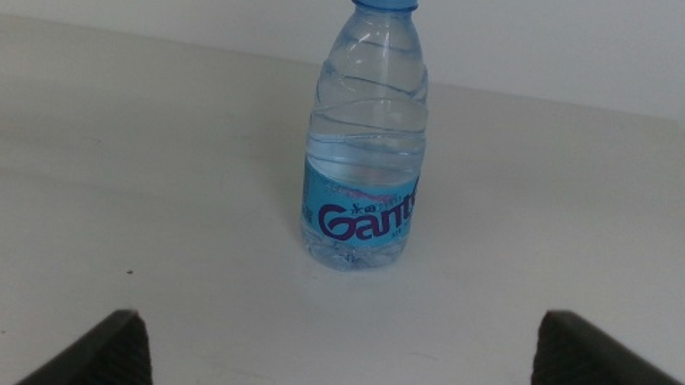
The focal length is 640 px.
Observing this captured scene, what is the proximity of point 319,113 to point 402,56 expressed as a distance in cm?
5.1

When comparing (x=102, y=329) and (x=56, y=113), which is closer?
(x=102, y=329)

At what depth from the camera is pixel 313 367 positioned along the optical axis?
12.00 inches

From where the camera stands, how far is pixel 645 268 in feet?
1.335

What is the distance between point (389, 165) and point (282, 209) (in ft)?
0.356

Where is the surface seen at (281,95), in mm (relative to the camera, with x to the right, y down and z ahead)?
(-55, -87, 574)

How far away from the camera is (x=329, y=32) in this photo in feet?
2.050

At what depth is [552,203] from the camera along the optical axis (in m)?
0.461

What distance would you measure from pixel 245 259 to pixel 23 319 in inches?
4.67

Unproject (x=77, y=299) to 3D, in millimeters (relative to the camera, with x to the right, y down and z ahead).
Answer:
(-135, 55, 324)

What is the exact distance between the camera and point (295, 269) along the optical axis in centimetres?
36.6

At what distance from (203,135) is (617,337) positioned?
312 millimetres

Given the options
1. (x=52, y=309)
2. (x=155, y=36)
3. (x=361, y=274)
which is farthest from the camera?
(x=155, y=36)

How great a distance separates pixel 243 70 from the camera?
24.08 inches

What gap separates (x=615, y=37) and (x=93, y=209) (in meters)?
0.465

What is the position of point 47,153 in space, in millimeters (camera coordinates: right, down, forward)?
(-206, -27, 442)

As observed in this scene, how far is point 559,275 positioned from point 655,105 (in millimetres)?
305

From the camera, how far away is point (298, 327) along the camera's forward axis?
1.071 ft

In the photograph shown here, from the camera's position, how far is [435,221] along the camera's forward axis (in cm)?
42.6

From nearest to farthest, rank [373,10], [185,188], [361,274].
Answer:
[373,10]
[361,274]
[185,188]

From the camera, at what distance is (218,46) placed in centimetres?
65.1

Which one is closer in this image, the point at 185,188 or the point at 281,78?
the point at 185,188
